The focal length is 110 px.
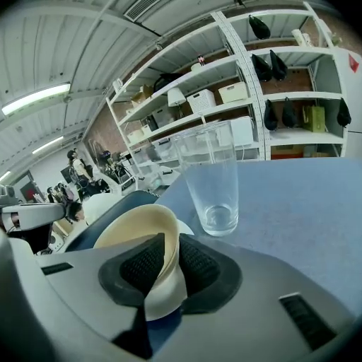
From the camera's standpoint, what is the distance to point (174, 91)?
99.7cm

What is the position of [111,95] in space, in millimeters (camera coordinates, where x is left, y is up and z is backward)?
(1823, 2346, -2057)

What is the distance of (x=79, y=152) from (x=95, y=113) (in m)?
2.89

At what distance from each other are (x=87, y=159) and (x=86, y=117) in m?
2.31

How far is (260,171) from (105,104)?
3.90 metres

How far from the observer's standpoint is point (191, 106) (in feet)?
3.60

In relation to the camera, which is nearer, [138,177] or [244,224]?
[244,224]

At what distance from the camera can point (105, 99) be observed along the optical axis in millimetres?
2096

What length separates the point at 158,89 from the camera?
1035 millimetres

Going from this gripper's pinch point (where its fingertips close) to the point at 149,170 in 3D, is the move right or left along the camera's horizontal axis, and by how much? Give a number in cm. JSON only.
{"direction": "left", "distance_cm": 55.3}

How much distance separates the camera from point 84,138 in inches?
150.02

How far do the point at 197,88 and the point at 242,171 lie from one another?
1.72m

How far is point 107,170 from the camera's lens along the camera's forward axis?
53.54 inches

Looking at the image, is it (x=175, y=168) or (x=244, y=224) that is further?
(x=175, y=168)

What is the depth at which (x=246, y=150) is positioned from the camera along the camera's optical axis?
103.1 cm

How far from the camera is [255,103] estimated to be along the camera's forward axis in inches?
28.83

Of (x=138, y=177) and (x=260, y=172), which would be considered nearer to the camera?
(x=260, y=172)

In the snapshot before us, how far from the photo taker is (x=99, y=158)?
149.7 cm

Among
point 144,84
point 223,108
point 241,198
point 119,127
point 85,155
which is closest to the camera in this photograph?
point 241,198

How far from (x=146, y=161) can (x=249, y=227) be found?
1848 mm

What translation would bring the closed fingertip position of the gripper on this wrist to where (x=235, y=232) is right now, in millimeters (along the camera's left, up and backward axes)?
(-94, -18, -31)

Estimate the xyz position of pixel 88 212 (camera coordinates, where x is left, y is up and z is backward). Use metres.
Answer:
(0.915, -0.317, -0.818)

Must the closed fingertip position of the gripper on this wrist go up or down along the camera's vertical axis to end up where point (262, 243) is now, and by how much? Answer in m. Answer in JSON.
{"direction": "down", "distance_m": 0.024}

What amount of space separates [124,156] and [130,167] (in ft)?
1.38

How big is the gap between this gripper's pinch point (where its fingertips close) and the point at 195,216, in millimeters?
95

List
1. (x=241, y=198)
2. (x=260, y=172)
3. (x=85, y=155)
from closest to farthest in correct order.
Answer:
1. (x=241, y=198)
2. (x=260, y=172)
3. (x=85, y=155)

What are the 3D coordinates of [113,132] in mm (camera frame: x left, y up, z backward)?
(2093, 1540, -2794)
